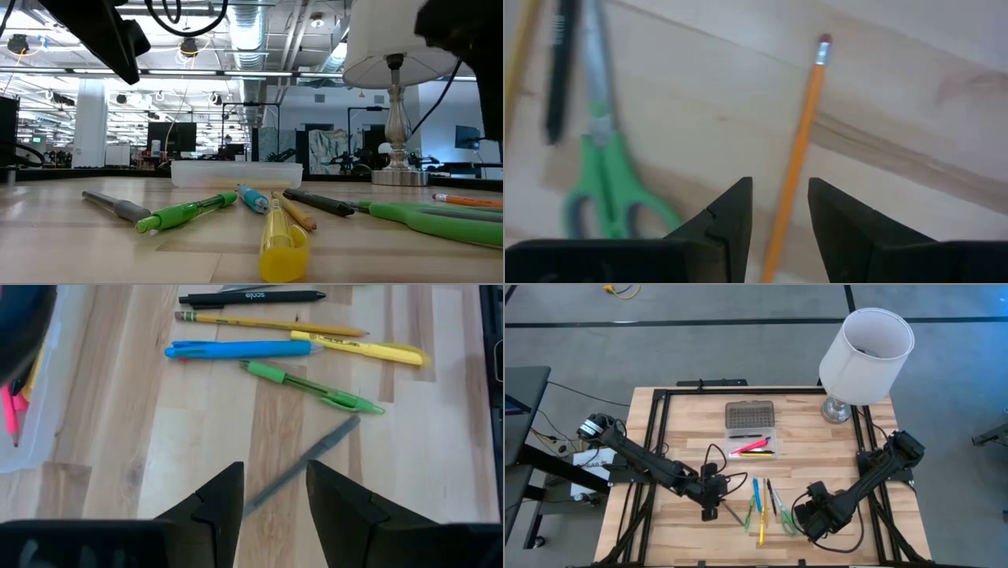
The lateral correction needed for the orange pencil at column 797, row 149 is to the right.
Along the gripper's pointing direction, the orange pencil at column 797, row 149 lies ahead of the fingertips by 6 centimetres.
